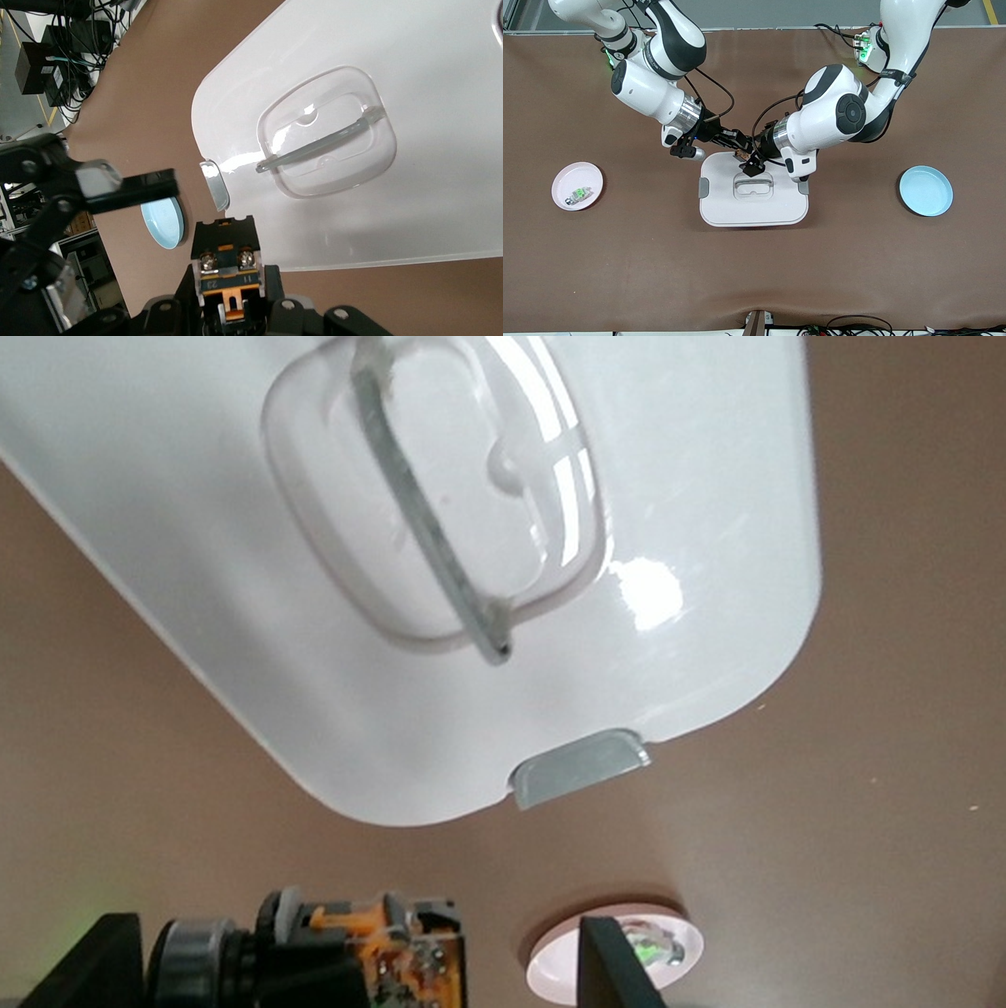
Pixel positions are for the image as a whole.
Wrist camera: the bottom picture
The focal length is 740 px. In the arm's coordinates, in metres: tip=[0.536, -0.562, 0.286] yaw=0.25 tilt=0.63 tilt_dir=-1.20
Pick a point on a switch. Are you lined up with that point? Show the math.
Switch: pixel (411, 987)
Going straight down, the gripper lands at: (361, 957)
Error right in the image ≈ 0.011 m
Error up in the image ≈ -0.006 m
Image right, in the arm's axes = (cos(yaw), sin(yaw)) = (cos(0.25), sin(0.25)) = (0.969, 0.247)
Image up, in the arm's axes = (-sin(yaw), cos(yaw)) = (-0.247, 0.969)
Move = error right × image right + error up × image up = 0.011 × (0.969, 0.247) + (-0.006) × (-0.247, 0.969) = (0.012, -0.003) m
Goal = tip + move = (0.536, -0.562) + (0.012, -0.003) = (0.548, -0.565) m
Distance to move = √(0.012² + (-0.003)²) = 0.012 m
Lined up (within 0.02 m)? 0.012 < 0.02, so yes
